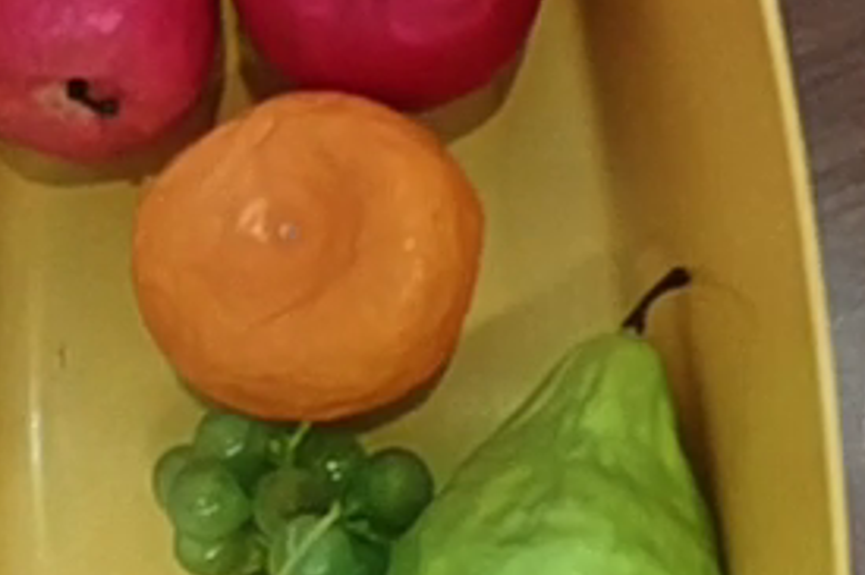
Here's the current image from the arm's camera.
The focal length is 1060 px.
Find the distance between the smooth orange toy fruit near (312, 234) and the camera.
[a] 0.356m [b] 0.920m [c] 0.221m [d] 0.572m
c
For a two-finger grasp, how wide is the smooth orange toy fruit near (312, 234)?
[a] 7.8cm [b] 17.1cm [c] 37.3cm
a
